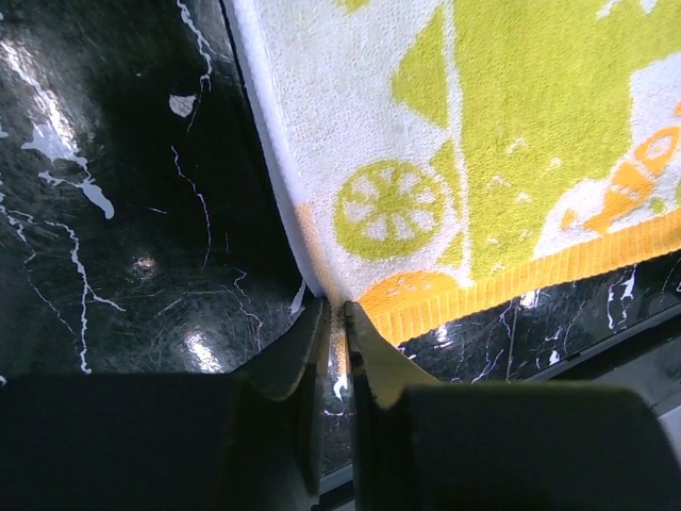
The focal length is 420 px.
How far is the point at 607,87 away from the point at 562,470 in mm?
154

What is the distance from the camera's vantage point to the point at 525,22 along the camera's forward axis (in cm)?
11.9

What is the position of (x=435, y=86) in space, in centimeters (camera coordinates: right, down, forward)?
(2.7, -5.0, 11.9)

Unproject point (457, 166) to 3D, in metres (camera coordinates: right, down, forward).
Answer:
(0.037, -0.030, 0.135)

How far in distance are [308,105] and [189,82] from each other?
0.098 ft

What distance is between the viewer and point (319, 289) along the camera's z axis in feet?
0.472

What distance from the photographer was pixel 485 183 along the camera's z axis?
0.142 meters

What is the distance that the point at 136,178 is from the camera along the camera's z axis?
0.352 feet

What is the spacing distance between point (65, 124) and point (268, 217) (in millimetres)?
56

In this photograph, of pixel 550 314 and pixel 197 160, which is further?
pixel 550 314

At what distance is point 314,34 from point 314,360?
8.1 cm

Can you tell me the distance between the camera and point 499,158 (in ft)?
0.457

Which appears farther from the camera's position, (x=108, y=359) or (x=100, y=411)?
(x=108, y=359)

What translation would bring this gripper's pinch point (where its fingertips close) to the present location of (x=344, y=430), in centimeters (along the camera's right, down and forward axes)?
(0.3, 6.5, 5.5)

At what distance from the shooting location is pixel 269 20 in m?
0.098

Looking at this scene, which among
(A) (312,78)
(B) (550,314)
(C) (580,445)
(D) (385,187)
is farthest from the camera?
(B) (550,314)

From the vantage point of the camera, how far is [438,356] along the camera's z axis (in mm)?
199

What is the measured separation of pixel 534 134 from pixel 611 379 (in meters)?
0.229

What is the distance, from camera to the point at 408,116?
121 millimetres

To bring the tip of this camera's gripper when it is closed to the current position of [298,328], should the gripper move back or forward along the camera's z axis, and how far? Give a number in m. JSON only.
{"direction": "back", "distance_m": 0.036}

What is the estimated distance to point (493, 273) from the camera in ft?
0.545

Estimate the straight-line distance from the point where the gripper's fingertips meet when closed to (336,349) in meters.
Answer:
0.023

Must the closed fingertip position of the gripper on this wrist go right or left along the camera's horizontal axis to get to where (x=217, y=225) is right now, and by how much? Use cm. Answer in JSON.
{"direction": "left", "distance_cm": 3.5}

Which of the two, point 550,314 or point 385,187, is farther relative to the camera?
point 550,314

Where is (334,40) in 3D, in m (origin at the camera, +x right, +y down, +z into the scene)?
(-0.002, -0.055, 0.105)

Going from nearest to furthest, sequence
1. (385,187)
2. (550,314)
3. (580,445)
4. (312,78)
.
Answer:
1. (580,445)
2. (312,78)
3. (385,187)
4. (550,314)
